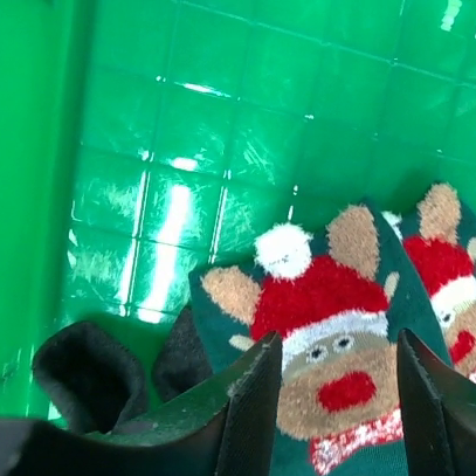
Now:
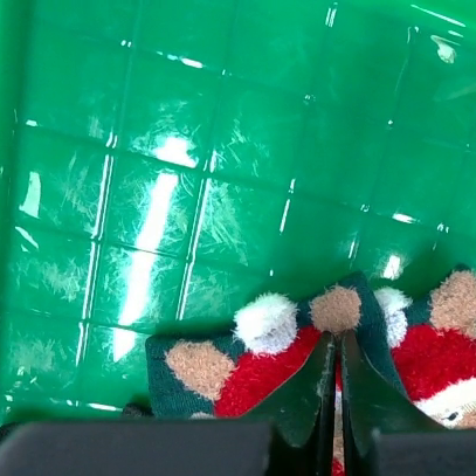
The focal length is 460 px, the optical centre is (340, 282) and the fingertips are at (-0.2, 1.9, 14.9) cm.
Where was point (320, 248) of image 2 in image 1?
[337, 168]
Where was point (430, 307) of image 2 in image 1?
[420, 217]
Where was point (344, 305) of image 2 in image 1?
[358, 221]
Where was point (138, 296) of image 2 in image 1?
[182, 212]
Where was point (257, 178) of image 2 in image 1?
[282, 107]
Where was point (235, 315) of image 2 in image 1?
[256, 241]
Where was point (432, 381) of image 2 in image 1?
[428, 285]
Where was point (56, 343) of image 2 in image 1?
[113, 254]
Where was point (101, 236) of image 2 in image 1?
[152, 159]
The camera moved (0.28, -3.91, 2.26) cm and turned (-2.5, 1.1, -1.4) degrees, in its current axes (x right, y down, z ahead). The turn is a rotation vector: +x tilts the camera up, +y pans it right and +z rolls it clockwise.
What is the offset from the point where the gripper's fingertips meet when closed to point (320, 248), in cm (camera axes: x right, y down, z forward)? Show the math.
Same point in image 1: (337, 168)
Lens distortion: small
Corrected for the turn = (337, 168) rotated by (2.5, -1.1, 1.4) degrees = (331, 146)
Shift in y = 146 - 248 = -102 px
Pixels from centre = 146 - 282 = -136 px
Depth = (focal length · move down - pixels from centre · move ahead) / shift = (460 · (-3.91) - (-136) · 2.26) / (-102) = (-1798.6 - (-307.36)) / (-102) = -1491.24 / (-102) = 14.6 cm
Right of the camera = (x - centre x) · depth / focal length = (320 - 340) · 14.6 / 460 = -0.6 cm
Down from the camera = (y - centre y) · depth / focal length = (248 - 282) · 14.6 / 460 = -1.1 cm
From the fingertips = (right, down, depth) - fingertips = (-0.6, -1.1, 14.6) - (-0.2, 1.9, 14.9) = (-0.4, -3.0, -0.3) cm
Between the fingers? no
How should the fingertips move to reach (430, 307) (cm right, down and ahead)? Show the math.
Same point in image 1: (420, 217)
Lens distortion: small
Corrected for the turn = (420, 217) rotated by (2.5, -1.1, 1.4) degrees = (413, 199)
Shift in y = 199 - 307 = -108 px
Pixels from centre = 199 - 282 = -83 px
Depth = (focal length · move down - pixels from centre · move ahead) / shift = (460 · (-3.91) - (-83) · 2.26) / (-108) = (-1798.6 - (-187.58)) / (-108) = -1611.02 / (-108) = 14.9 cm
Right of the camera = (x - centre x) · depth / focal length = (430 - 340) · 14.9 / 460 = 2.9 cm
Down from the camera = (y - centre y) · depth / focal length = (307 - 282) · 14.9 / 460 = 0.8 cm
From the fingertips = (right, down, depth) - fingertips = (2.9, 0.8, 14.9) - (-0.2, 1.9, 14.9) = (3.1, -1.1, 0.0) cm
Between the fingers? maybe
